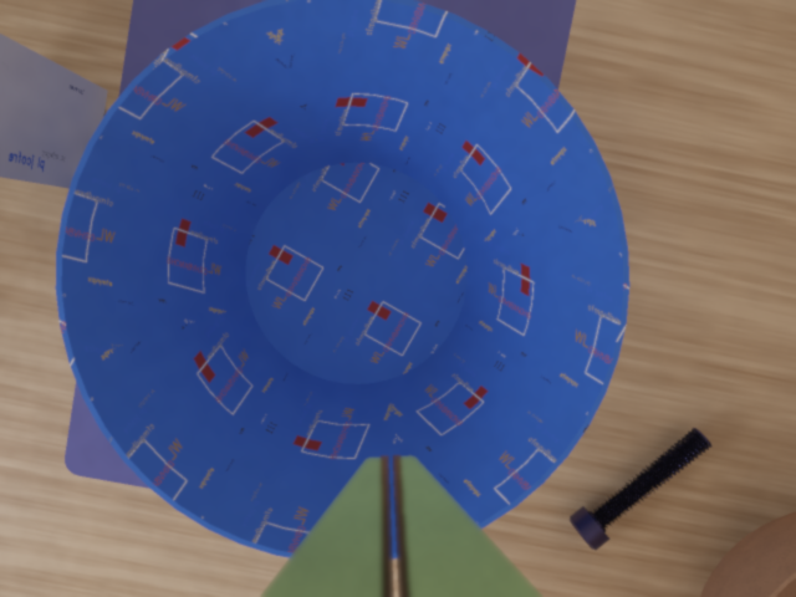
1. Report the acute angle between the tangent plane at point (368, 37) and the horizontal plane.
64 degrees
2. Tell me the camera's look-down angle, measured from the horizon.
85 degrees
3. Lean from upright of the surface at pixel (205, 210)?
27 degrees
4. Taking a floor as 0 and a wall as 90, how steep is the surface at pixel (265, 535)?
66 degrees
